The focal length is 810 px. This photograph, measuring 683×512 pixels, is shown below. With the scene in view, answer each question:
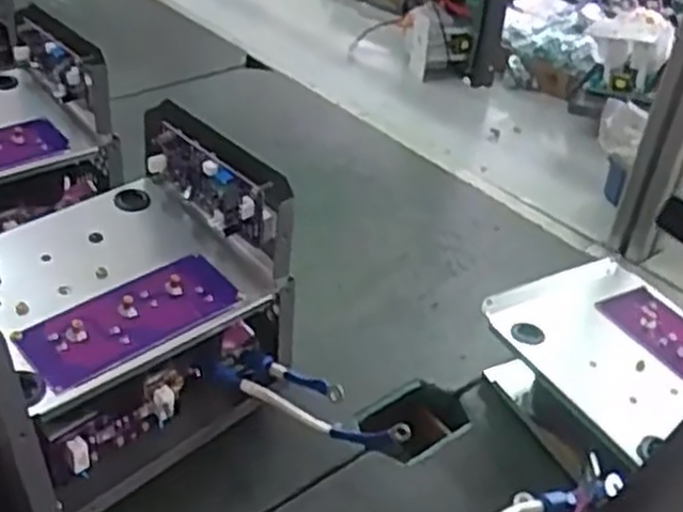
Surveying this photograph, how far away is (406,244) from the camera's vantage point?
0.799 meters

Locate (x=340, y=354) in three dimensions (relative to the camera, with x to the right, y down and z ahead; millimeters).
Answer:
(-1, 79, 665)

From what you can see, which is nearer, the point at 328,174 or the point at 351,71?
the point at 328,174

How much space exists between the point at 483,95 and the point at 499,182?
238 millimetres

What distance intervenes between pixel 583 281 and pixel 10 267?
43.9cm

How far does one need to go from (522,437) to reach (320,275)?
0.233 metres

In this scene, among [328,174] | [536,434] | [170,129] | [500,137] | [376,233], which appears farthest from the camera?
[500,137]

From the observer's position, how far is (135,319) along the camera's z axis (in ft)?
1.662

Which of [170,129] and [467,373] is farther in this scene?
[467,373]

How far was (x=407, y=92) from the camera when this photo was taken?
1.133 m

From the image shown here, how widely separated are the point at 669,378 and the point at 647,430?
0.060 metres

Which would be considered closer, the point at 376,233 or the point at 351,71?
the point at 376,233

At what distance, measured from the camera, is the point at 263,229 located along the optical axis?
0.532 m

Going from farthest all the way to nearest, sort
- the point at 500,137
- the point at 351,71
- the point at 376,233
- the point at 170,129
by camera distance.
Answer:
1. the point at 351,71
2. the point at 500,137
3. the point at 376,233
4. the point at 170,129

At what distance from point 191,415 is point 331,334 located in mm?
149

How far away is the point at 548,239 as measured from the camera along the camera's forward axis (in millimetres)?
838

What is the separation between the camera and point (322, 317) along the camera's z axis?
69.6 cm

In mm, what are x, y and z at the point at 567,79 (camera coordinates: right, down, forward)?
(307, -241, 1124)

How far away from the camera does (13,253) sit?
20.98 inches

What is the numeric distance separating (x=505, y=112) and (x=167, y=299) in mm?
708

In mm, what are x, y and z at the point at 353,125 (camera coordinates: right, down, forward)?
(14, -159, 987)

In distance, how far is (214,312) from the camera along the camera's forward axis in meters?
0.521

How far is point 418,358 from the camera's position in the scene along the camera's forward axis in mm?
677
